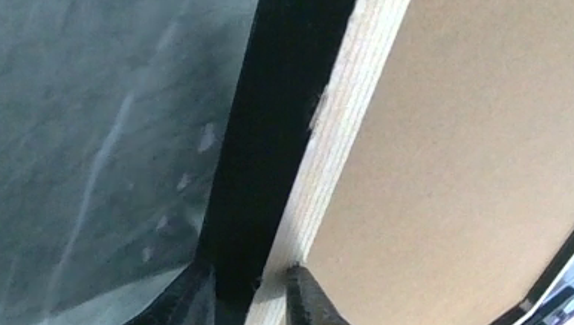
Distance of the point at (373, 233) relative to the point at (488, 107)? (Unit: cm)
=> 5.7
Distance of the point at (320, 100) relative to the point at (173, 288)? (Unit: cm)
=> 4.5
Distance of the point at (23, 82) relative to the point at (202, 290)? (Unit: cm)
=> 5.1
